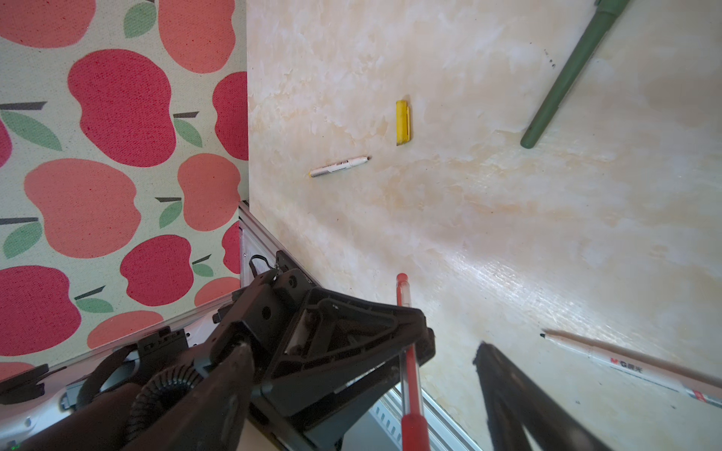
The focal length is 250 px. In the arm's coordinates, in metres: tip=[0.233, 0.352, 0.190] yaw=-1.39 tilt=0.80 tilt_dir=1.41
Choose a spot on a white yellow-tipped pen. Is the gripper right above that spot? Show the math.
White yellow-tipped pen: pixel (337, 165)
Where the gripper would land: (508, 245)
Offset right in the picture ≈ -0.215 m
Offset up in the picture ≈ 0.059 m
Picture right, in the arm's axes = (cos(yaw), sin(yaw)) = (cos(-1.39), sin(-1.39)) = (0.180, -0.984)
Picture up, in the arm's axes = (-sin(yaw), cos(yaw)) = (0.984, 0.180)
Move = offset right · picture right + offset up · picture up = -0.215 · (0.180, -0.984) + 0.059 · (0.984, 0.180) = (0.019, 0.222) m
Target = tip + move = (0.233, 0.352) + (0.019, 0.222) = (0.252, 0.574) m
Distance to move = √(0.019² + 0.222²) = 0.223 m
Lined up (within 0.02 m)? 0.223 ≥ 0.02, so no
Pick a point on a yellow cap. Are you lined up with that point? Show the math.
Yellow cap: pixel (403, 123)
Where the gripper would land: (508, 245)
Offset right in the picture ≈ -0.108 m
Offset up in the picture ≈ 0.102 m
Picture right, in the arm's axes = (cos(yaw), sin(yaw)) = (cos(-1.39), sin(-1.39)) = (0.180, -0.984)
Picture up, in the arm's axes = (-sin(yaw), cos(yaw)) = (0.984, 0.180)
Move = offset right · picture right + offset up · picture up = -0.108 · (0.180, -0.984) + 0.102 · (0.984, 0.180) = (0.081, 0.125) m
Target = tip + move = (0.233, 0.352) + (0.081, 0.125) = (0.314, 0.477) m
Distance to move = √(0.081² + 0.125²) = 0.149 m
Lined up (within 0.02 m)? 0.149 ≥ 0.02, so no
